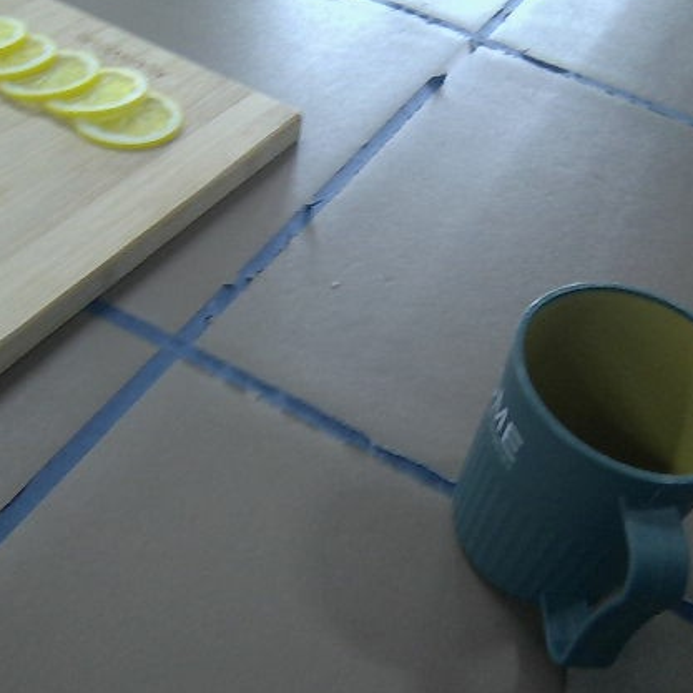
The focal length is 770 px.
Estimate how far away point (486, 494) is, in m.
0.278
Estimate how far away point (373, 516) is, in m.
0.312
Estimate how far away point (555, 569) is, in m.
0.270
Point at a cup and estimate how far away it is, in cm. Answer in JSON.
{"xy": [622, 411], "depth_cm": 30.8}
